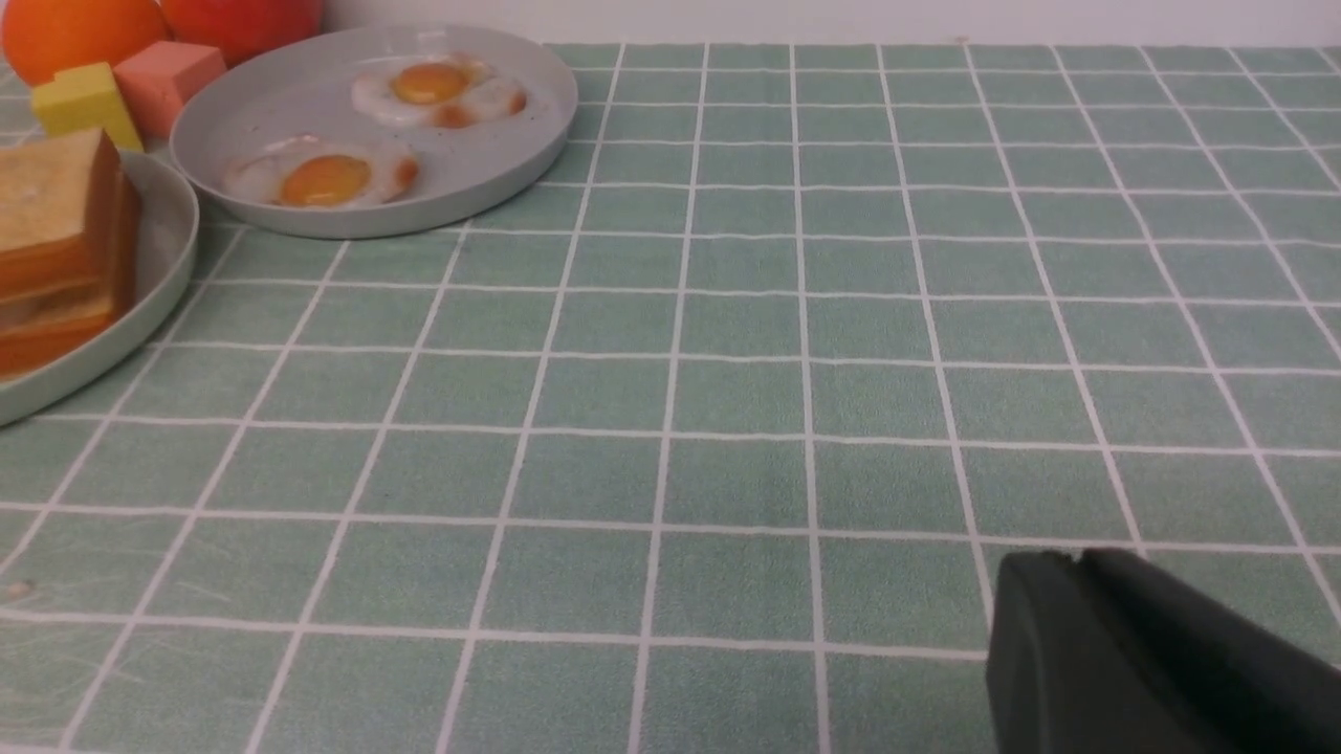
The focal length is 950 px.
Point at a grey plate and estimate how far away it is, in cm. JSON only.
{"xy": [277, 97], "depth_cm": 49.6}
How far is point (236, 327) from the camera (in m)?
0.37
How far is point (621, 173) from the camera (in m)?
0.45
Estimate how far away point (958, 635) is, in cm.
26.5
